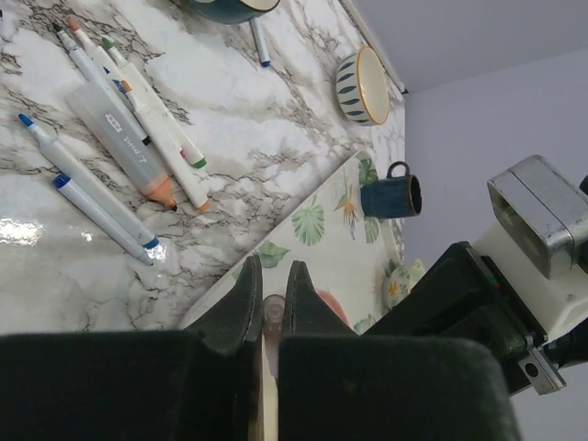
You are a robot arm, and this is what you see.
Estimate how far from the lens the spot at [228, 175] is.
0.340 metres
How far does the spot at [228, 175] sit from the spot at [5, 171]?
0.173 metres
Where along the depth axis is the spot at [5, 171], counting from the camera?
0.198 metres
Depth check: is the spot at [105, 133] in front of the spot at [359, 131] from the camera's point of view? Write 1 for yes and 0 for no.
1
Which is farther from the spot the photo was taken from, the spot at [226, 228] or the spot at [85, 151]?
the spot at [226, 228]
How much distance separates the camera from the spot at [126, 24]?
0.263 metres
